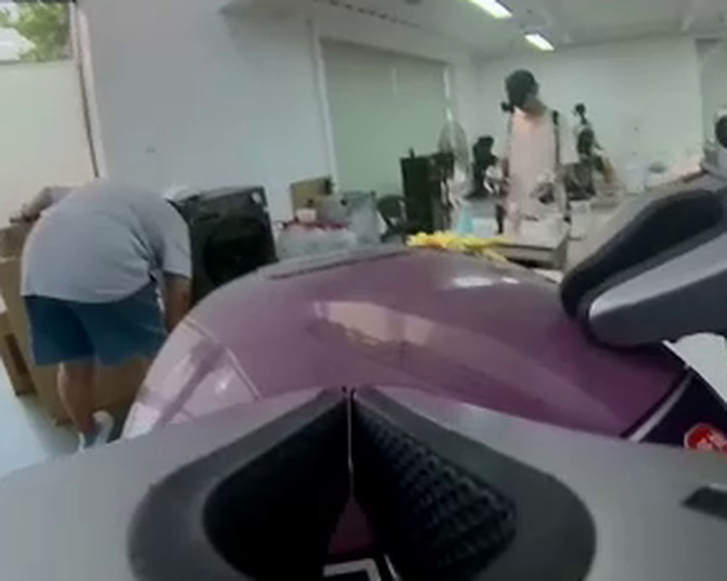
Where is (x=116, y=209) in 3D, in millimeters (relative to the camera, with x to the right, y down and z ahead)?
(-824, -242, 1100)

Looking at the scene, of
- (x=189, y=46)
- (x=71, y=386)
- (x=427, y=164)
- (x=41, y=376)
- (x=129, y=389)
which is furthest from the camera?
(x=427, y=164)

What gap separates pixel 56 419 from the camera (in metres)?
1.568

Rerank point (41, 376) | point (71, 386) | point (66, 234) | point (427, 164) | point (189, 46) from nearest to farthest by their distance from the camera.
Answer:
point (66, 234), point (71, 386), point (41, 376), point (189, 46), point (427, 164)

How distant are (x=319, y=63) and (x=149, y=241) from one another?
328.7 centimetres

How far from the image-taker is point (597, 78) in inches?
194.72

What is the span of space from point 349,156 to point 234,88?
1735 mm

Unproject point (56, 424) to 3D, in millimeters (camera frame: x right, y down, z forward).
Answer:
(-1464, 729, 1548)

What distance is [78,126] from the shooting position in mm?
2268

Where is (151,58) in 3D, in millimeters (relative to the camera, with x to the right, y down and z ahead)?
(-1667, -1740, 2317)

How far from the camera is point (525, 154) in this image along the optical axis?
6.821 ft

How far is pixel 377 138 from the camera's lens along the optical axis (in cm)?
469.7

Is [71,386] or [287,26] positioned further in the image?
[287,26]

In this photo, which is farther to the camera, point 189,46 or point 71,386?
point 189,46

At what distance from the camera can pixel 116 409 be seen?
1.772 metres

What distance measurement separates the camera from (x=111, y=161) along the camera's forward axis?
2.341 m

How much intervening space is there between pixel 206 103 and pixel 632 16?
19.134ft

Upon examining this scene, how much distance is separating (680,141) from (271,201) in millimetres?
6181

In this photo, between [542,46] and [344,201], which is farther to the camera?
[542,46]

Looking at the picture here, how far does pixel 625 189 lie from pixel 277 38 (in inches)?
219.64

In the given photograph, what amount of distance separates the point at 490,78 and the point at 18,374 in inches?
286.31

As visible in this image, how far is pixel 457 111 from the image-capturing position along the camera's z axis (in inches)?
228.61

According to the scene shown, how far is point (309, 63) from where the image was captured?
3515mm
